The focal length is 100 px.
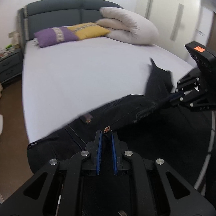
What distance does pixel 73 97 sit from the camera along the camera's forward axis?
1.079ft

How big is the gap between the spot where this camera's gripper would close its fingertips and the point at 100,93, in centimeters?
24.3

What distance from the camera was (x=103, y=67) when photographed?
49.6 cm

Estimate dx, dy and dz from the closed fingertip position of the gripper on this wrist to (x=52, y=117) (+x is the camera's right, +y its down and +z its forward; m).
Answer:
(-0.157, -0.007, 0.134)

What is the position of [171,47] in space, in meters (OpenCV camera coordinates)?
(1.406, -1.333, 1.685)

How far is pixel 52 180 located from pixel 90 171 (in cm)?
2.7

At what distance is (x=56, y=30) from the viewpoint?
72.2 centimetres

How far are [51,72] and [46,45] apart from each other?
557 millimetres

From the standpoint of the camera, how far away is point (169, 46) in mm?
1689

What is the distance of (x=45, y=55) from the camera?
0.549 m

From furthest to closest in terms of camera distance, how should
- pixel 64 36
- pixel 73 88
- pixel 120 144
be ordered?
pixel 64 36
pixel 73 88
pixel 120 144

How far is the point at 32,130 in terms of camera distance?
0.226 meters

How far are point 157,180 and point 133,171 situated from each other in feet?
0.060

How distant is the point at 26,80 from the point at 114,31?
1.053m

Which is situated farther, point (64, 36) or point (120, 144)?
point (64, 36)

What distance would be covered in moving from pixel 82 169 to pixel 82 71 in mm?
443

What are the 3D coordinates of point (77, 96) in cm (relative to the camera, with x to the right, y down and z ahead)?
(-10.3, -3.9, 33.4)

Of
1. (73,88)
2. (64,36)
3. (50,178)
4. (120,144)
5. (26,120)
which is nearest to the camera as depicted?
(50,178)

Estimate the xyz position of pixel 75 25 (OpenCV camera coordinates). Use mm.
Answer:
(-378, -985, 901)

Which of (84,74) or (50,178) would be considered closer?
(50,178)

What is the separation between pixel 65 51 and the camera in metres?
0.612

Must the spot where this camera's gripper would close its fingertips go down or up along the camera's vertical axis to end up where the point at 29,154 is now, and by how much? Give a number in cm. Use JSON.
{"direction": "down", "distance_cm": 5.6}

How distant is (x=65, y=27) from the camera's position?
81.1 cm

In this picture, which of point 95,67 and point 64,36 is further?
point 64,36

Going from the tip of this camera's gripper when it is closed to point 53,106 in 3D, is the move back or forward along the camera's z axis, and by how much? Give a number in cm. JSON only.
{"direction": "forward", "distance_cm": 16.0}

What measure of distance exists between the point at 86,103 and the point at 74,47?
23.81 inches

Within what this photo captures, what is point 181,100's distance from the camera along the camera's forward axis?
0.527 feet
